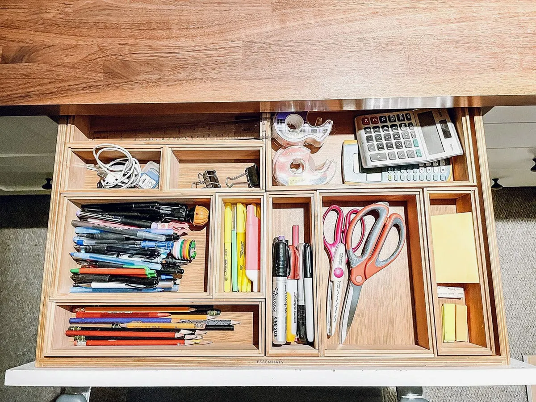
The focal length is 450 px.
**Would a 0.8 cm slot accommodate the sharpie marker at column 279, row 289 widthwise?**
No

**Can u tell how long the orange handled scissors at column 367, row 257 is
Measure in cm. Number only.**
20.6

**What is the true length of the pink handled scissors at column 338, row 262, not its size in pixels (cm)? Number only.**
18.0

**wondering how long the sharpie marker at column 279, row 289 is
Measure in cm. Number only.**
14.4

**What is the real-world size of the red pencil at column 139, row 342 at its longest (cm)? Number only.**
18.3

